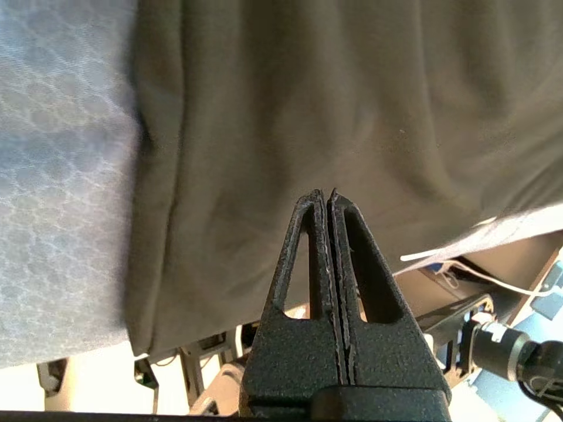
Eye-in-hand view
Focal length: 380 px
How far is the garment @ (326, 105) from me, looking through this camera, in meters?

0.155 meters from the camera.

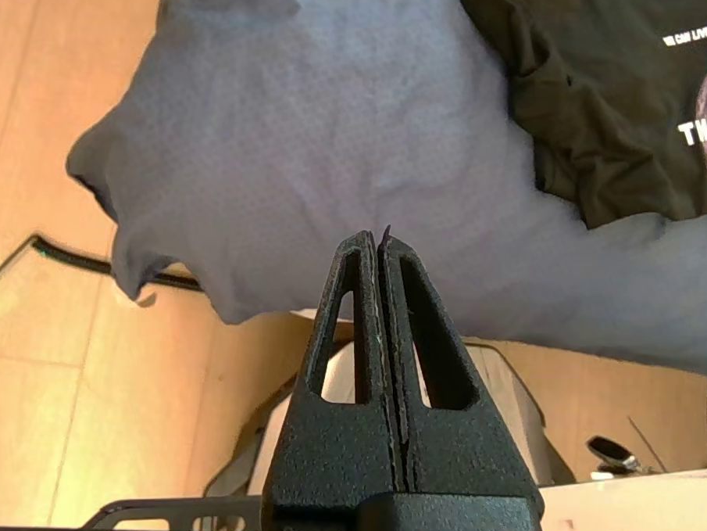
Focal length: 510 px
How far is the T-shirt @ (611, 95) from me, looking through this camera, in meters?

0.398 meters from the camera.

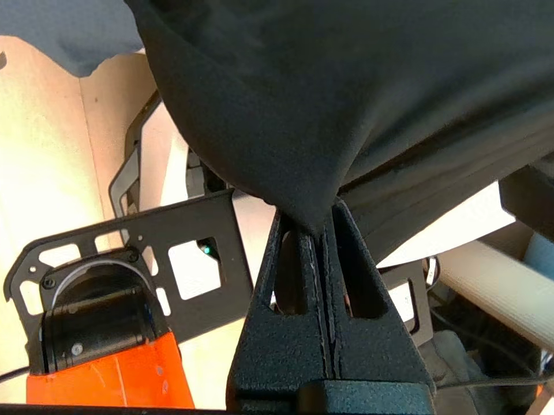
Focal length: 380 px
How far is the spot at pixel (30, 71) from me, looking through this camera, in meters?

0.827 meters from the camera.

